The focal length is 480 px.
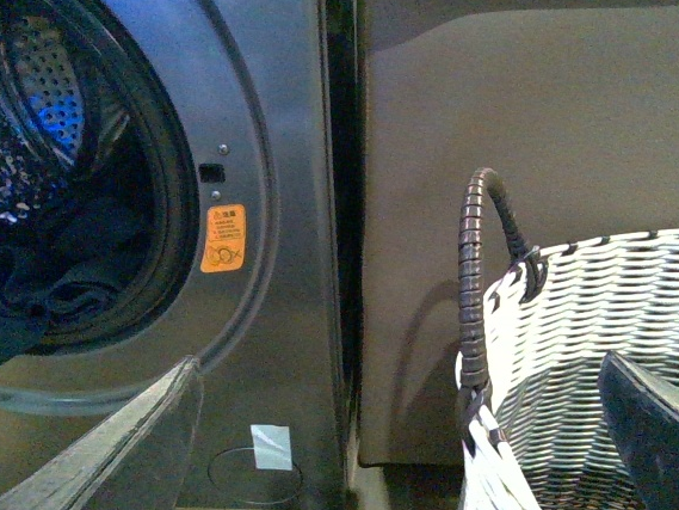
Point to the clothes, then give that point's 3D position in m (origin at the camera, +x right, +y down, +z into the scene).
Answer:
(51, 282), at (-0.269, 0.026, 0.446)

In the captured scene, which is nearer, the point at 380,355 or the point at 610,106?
the point at 610,106

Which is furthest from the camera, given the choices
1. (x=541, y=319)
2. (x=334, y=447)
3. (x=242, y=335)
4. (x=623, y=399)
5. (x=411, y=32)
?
(x=334, y=447)

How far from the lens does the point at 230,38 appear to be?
0.310 meters

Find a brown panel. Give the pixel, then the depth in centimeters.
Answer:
(541,146), 34.8 centimeters

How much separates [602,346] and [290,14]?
368 mm

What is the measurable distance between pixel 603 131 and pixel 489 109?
0.086 metres

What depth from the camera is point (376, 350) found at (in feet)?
1.546

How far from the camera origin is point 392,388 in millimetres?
496

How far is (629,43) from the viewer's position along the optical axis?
31.1 centimetres

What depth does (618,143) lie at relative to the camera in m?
0.343

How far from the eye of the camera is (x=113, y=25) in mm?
314

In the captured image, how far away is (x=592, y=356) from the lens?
414 mm

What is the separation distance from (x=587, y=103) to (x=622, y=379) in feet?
0.988

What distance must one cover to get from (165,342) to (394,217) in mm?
248

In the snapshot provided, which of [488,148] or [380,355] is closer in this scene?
[488,148]

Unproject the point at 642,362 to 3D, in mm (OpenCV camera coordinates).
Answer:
(276, 98, 422)

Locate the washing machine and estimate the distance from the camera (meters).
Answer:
(267, 206), 0.373 meters

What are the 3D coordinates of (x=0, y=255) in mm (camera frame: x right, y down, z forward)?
(-309, 0, 436)

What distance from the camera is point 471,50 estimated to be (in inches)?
12.61
